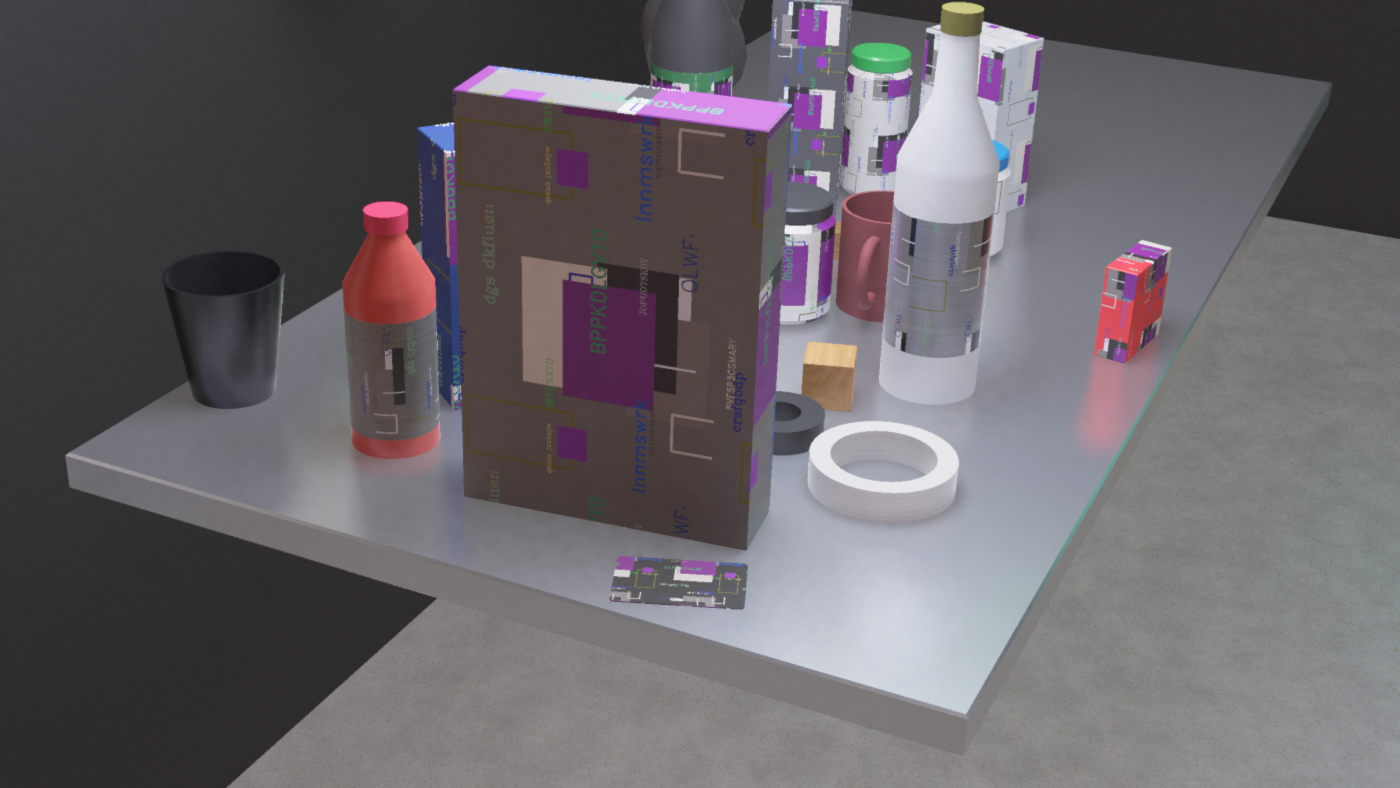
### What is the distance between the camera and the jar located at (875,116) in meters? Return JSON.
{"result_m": 1.80}

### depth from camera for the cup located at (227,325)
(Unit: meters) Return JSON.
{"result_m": 1.36}

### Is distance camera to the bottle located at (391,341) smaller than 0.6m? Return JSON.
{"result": false}

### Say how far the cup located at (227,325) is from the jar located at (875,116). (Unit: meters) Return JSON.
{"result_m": 0.71}

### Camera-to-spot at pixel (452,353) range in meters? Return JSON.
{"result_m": 1.39}

